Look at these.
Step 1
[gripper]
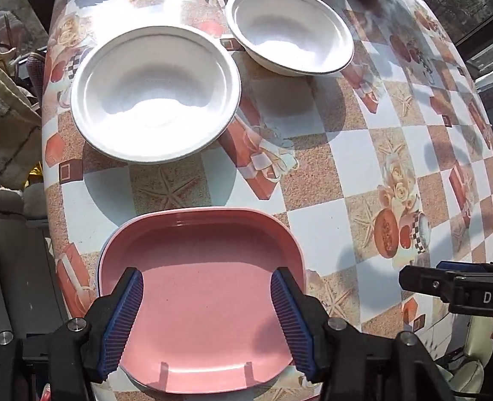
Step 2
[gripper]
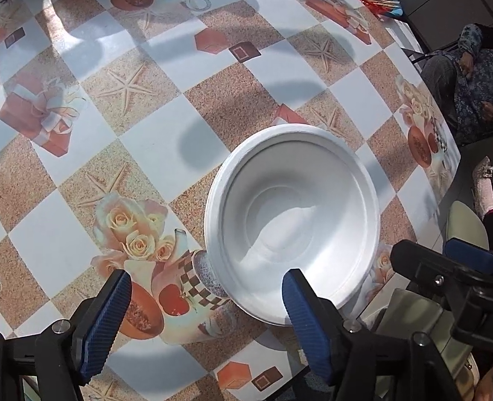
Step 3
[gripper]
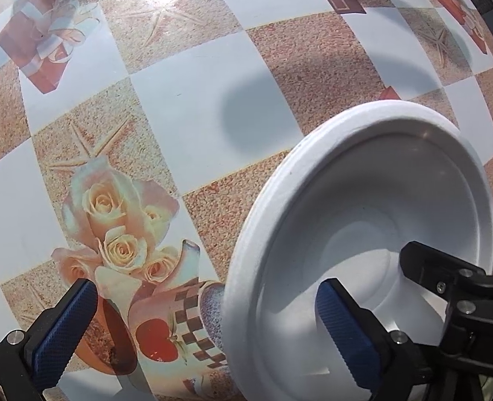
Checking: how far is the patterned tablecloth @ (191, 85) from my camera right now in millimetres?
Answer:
110
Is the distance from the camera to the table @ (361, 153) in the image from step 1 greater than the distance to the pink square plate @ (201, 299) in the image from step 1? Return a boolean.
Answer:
true
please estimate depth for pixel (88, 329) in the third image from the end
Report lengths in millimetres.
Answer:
65
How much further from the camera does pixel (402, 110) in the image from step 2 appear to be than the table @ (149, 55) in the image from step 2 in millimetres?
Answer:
71
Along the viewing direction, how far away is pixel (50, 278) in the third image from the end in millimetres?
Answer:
593
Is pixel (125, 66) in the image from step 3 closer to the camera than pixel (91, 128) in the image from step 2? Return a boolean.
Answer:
true
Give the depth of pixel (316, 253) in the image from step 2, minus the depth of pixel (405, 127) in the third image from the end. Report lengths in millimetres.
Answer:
-72
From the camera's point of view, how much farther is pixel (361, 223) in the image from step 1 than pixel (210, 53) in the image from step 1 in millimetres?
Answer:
50
